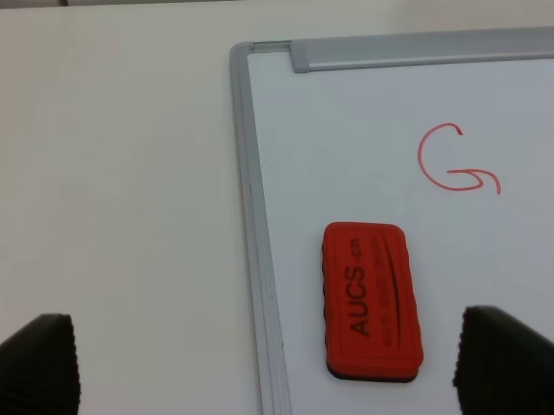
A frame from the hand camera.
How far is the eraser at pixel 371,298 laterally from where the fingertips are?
right by 7.6 centimeters
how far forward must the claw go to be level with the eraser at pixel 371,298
approximately 21.4 centimeters
